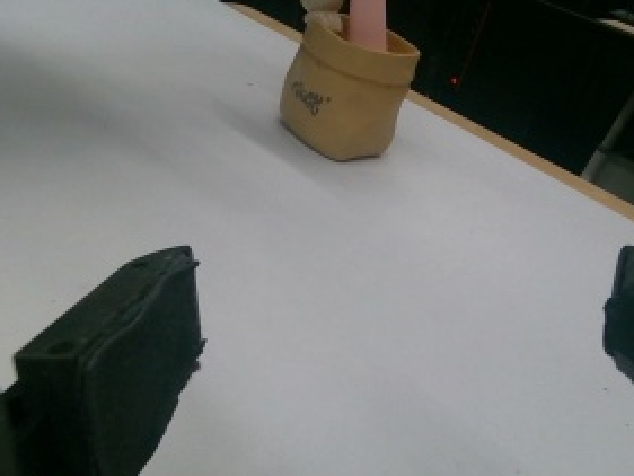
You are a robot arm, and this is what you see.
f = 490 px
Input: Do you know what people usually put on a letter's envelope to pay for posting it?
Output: A postage stamp
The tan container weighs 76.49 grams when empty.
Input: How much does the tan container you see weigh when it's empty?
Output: It weighs 76.49 grams when empty.
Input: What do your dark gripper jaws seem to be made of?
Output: They seem to be made of dark plastic or rubber.
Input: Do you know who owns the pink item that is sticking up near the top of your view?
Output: I can't tell who owns it from the photo.
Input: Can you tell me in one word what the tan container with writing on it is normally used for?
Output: Storage
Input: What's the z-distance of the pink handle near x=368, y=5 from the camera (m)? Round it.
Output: 0.31 m
